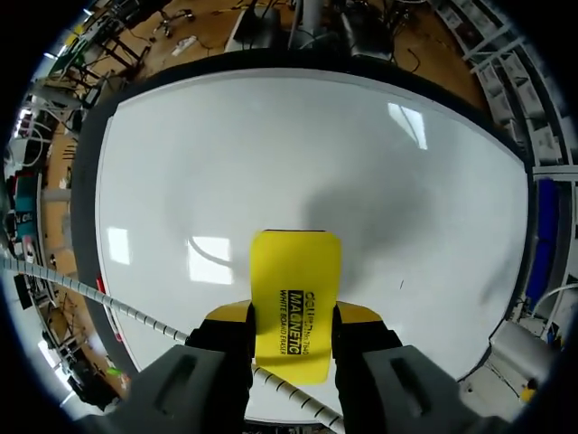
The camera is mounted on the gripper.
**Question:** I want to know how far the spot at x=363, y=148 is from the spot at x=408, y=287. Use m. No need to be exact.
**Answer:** The distance is about 0.17 metres.

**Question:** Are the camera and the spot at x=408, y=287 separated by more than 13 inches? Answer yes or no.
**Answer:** no

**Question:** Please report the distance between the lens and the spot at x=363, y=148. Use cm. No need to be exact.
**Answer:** It's roughly 18 centimetres from the lens.

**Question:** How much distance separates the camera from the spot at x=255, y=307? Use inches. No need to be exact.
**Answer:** Close to 4 inches.

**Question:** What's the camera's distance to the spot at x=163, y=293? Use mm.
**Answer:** Maybe 191 millimetres.

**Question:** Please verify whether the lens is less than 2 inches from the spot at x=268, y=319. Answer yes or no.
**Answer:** no

